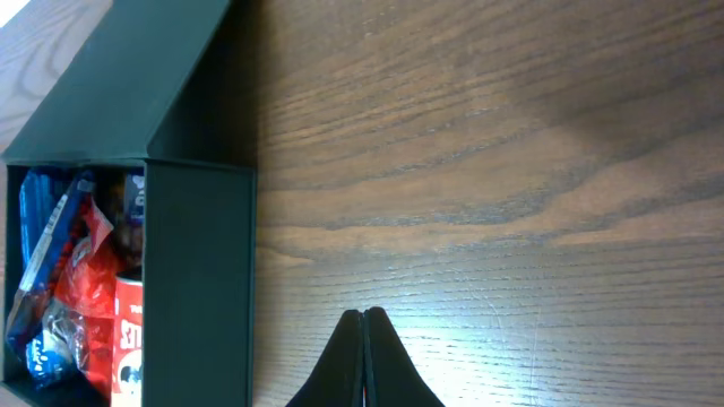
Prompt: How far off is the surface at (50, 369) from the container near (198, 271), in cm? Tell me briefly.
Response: My estimate is 18.1 cm.

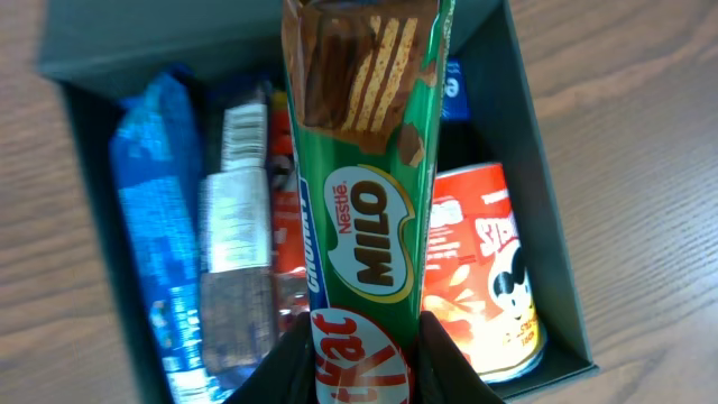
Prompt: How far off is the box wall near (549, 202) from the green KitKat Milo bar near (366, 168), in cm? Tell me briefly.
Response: My estimate is 13.7 cm.

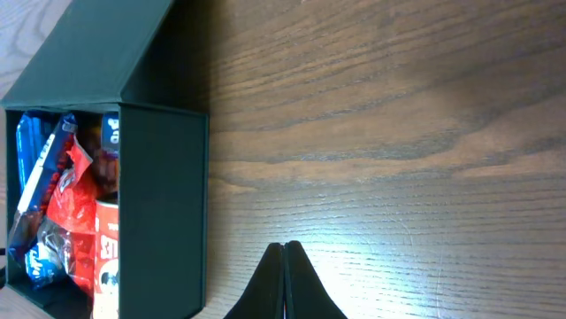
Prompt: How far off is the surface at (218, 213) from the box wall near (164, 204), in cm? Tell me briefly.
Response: My estimate is 5.1 cm.

